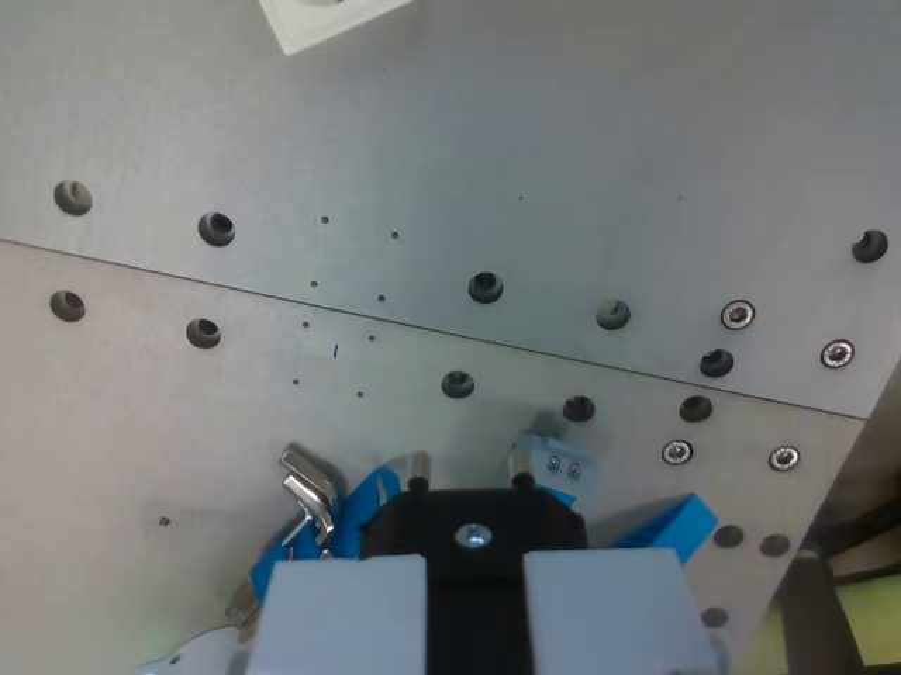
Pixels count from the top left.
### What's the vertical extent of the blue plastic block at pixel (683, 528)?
0.021 m

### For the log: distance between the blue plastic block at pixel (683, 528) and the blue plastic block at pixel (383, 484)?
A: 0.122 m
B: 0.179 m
B

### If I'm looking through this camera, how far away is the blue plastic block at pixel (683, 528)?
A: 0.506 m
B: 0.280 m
A

